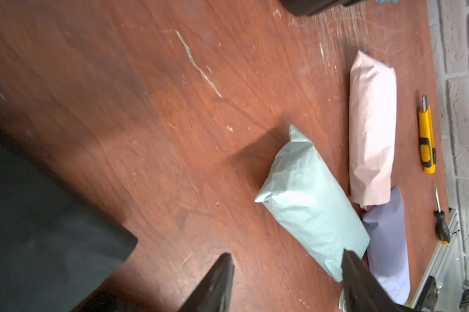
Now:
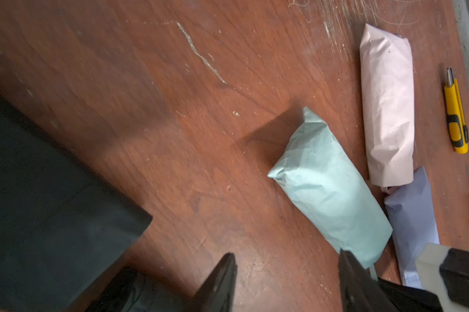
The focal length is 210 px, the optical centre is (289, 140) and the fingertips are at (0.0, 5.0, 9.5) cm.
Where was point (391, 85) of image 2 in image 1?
[377, 110]
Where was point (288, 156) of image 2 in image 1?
[275, 178]
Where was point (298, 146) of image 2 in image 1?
[285, 167]
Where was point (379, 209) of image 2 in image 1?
[359, 226]
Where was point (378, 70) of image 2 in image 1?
[366, 95]
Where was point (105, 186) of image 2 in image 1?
[87, 206]
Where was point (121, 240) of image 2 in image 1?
[104, 266]
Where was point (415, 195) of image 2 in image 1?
[390, 213]
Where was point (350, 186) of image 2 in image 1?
[334, 204]
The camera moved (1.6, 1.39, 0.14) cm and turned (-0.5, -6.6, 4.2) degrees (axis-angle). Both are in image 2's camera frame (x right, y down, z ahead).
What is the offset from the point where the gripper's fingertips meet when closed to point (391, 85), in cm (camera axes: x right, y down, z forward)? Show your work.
Same point in image 1: (377, 110)
Lens distortion: small, but non-square pixels can throw off triangulation
Depth by eye ≈ 23.5 cm
Right of the camera ≈ 11.4 cm
Down from the camera ≈ -5.8 cm
Offset = (right, down, depth) − fingertips = (11.4, -5.8, 23.5) − (0.0, 5.0, 9.5) = (11.4, -10.8, 14.0) cm
Between the fingers? no
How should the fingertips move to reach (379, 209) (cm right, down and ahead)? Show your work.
Same point in image 1: (359, 226)
Lens distortion: small
Corrected for the turn = (359, 226) rotated by (0.5, 6.6, -4.2) degrees = (393, 221)
Shift in x = 393 − 379 = 14 px
Pixels from centre = 393 − 289 = 104 px
Depth = (focal length × move right − pixels from centre × move ahead) / shift = (210 × 1.6 − 104 × 0.14) / 14 = (336 − 14.56) / 14 = 321.44 / 14 = 23.0 cm
Right of the camera ≈ 9.8 cm
Down from the camera ≈ 7.1 cm
Offset = (right, down, depth) − fingertips = (9.8, 7.1, 23.0) − (0.0, 5.0, 9.5) = (9.8, 2.1, 13.5) cm
Between the fingers? no
